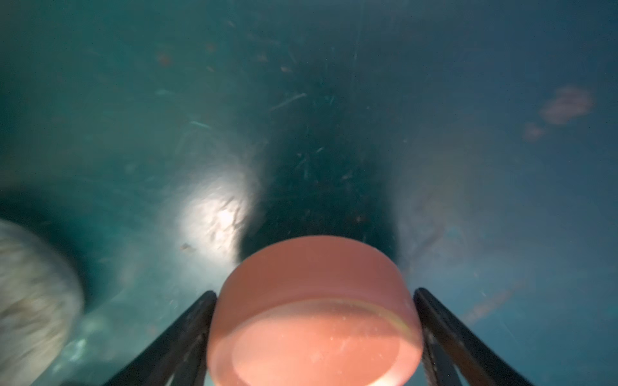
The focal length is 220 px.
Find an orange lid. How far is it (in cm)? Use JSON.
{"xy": [316, 318], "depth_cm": 7.0}
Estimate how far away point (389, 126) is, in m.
0.085
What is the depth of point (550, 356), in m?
0.124
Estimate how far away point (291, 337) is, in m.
0.073
